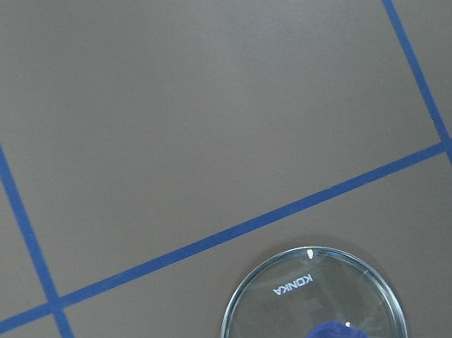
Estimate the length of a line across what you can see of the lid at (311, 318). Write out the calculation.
Actual span ≈ 17.0 cm
Edges: (224, 318), (403, 318)
Apparent span = 403 - 224 = 179 px
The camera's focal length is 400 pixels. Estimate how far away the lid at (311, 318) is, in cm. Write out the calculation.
Distance from the camera = focal length · actual span / apparent span = 400 · 17.0 / 179 = 38.0 cm
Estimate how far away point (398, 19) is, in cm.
40.6
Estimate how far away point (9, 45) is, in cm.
36.0
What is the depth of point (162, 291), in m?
0.358
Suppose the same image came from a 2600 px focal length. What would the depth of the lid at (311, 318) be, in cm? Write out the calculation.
Distance from the camera = focal length · actual span / apparent span = 2600 · 17.0 / 179 = 246.9 cm
